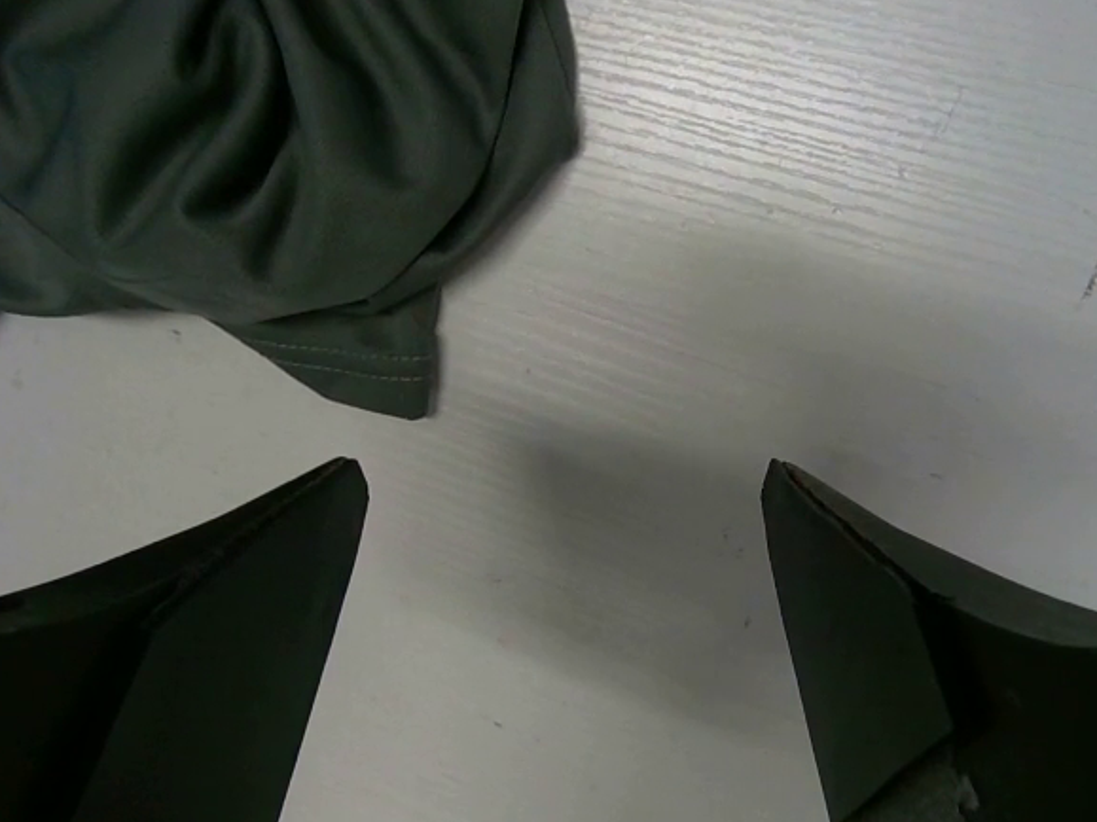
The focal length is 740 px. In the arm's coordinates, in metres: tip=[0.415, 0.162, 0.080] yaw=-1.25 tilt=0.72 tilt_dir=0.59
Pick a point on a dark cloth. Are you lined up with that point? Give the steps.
Dark cloth: pixel (262, 131)
Going straight down, the gripper lands at: (621, 410)
Gap right in the image ≈ -0.080 m
Gap up in the image ≈ 0.072 m
Image right, in the arm's axes = (cos(yaw), sin(yaw)) = (cos(-1.25), sin(-1.25)) = (0.315, -0.949)
Image up, in the arm's axes = (-sin(yaw), cos(yaw)) = (0.949, 0.315)
Move = gap right × image right + gap up × image up = -0.080 × (0.315, -0.949) + 0.072 × (0.949, 0.315) = (0.043, 0.099) m
Target = tip + move = (0.415, 0.162) + (0.043, 0.099) = (0.458, 0.261) m
Distance to move = √(0.043² + 0.099²) = 0.108 m
Lined up (within 0.02 m)? 0.108 ≥ 0.02, so no
